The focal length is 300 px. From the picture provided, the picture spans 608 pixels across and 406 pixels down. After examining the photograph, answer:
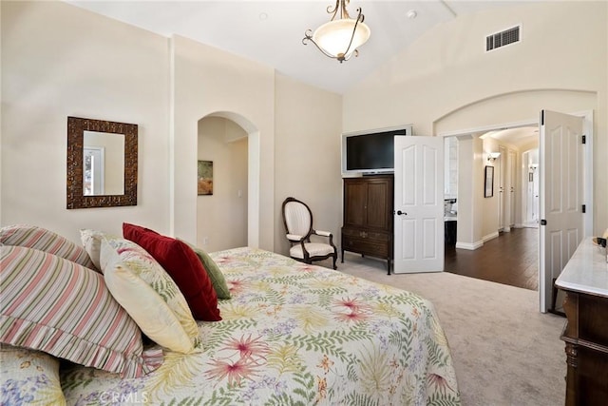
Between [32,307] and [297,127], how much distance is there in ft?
14.4

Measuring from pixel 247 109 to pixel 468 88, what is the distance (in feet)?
10.0

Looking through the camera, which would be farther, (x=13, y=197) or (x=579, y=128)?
(x=579, y=128)

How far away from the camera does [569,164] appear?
10.4ft

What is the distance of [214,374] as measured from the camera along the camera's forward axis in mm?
936

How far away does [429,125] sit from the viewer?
4.45 metres

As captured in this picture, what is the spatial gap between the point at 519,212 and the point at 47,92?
11.2 metres

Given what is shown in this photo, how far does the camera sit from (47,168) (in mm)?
2762

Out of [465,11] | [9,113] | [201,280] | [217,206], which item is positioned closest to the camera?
[201,280]

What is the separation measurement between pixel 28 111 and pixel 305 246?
3.24 m

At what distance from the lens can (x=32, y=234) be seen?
1.26 metres

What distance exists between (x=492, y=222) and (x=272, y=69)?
6.37 meters

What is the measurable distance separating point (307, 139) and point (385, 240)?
6.79ft

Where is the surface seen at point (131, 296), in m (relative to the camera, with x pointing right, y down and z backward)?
(-0.55, 0.30, -0.94)

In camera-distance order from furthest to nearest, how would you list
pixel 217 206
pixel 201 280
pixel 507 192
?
1. pixel 507 192
2. pixel 217 206
3. pixel 201 280

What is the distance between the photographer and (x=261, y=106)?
14.1 feet

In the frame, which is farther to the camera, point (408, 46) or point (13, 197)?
point (408, 46)

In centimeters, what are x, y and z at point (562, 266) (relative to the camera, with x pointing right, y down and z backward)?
(277, 68, -318)

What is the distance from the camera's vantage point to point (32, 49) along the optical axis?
2670 mm

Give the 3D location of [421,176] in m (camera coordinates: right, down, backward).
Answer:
(1.71, -0.39, -4.34)

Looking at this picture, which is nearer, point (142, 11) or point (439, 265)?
point (142, 11)

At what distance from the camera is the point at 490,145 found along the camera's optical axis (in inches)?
284

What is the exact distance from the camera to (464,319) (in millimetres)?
2770
